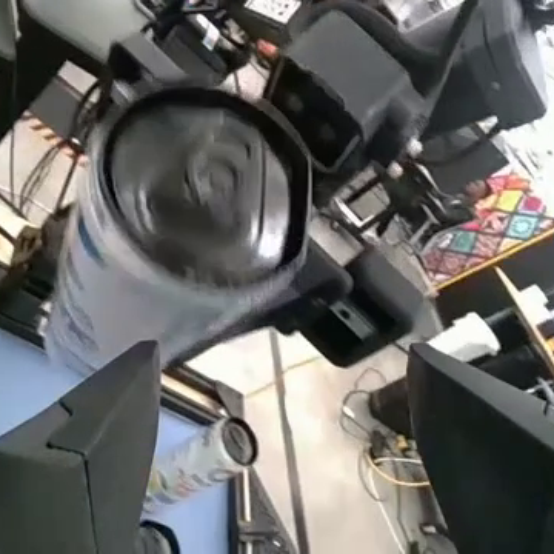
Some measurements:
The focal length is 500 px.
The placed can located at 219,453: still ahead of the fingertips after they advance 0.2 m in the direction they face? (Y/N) Y
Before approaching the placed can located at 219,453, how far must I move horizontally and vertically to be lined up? left 0.038 m; down 0.289 m
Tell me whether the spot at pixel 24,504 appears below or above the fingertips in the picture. below
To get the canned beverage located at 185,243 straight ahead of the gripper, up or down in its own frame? up
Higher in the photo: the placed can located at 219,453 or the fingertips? the fingertips
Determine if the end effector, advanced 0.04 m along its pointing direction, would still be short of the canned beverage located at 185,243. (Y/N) N
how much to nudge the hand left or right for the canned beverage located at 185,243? left 0.025 m
